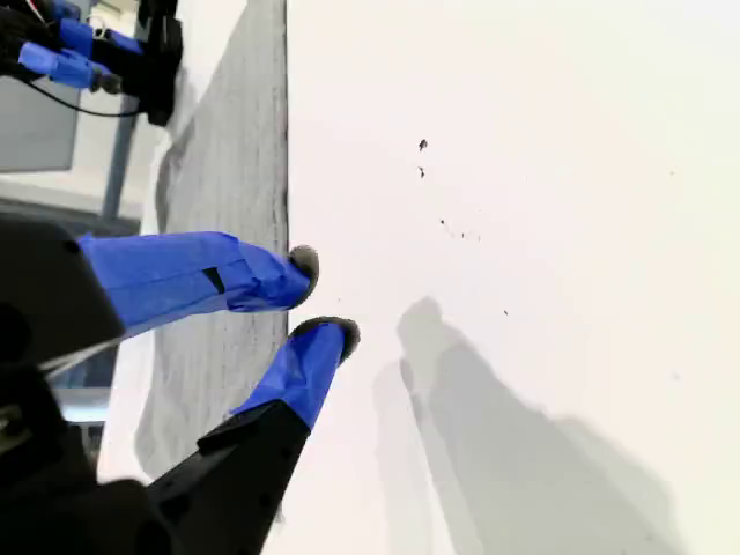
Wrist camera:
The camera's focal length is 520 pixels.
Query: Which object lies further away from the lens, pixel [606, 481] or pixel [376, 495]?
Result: The more distant is pixel [376, 495].
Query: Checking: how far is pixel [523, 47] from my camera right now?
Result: 12.7cm, roughly.
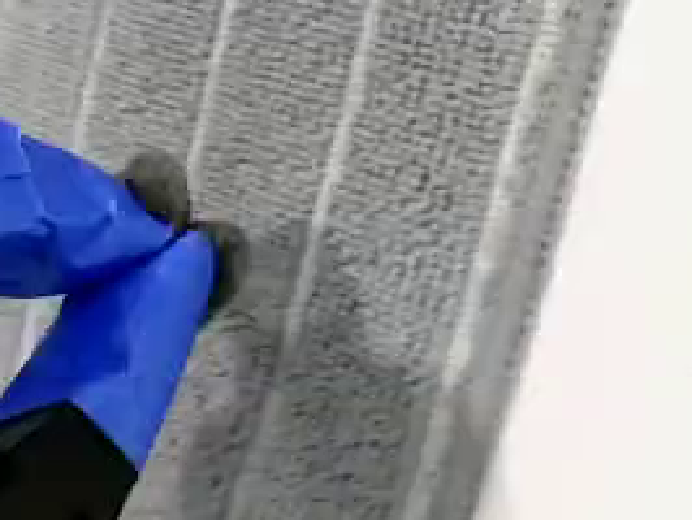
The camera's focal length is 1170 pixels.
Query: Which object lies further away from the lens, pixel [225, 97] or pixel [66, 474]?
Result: The more distant is pixel [225, 97].
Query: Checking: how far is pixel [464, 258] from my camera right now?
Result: 15.0cm, roughly.
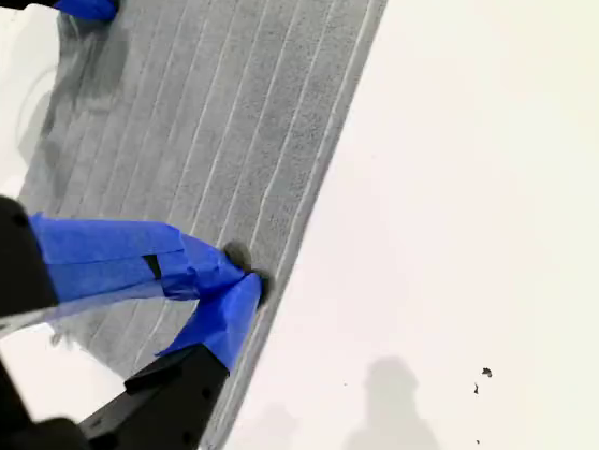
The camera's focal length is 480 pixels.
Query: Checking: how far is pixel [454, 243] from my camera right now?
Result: 21.9cm, roughly.
